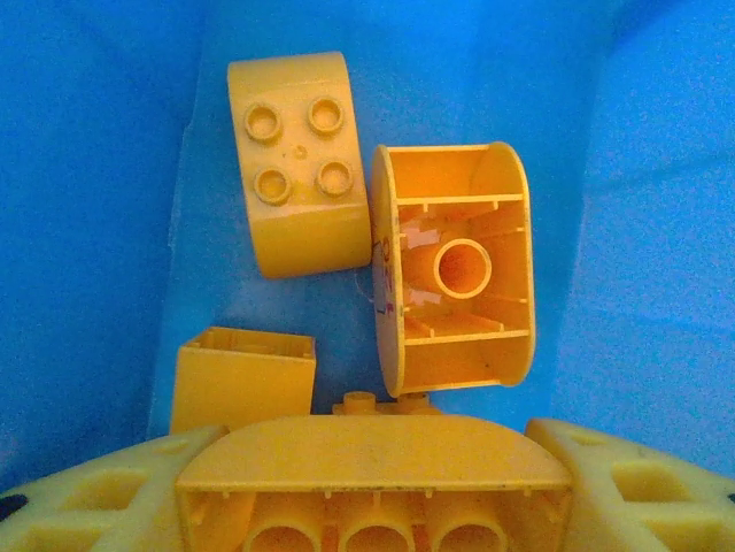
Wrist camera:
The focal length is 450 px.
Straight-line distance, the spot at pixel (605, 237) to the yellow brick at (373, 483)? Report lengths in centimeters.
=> 11.8 cm
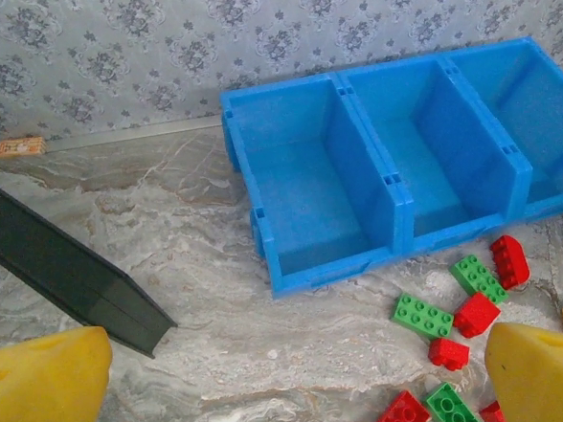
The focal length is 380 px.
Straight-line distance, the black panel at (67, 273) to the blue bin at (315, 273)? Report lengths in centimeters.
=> 23.5 cm
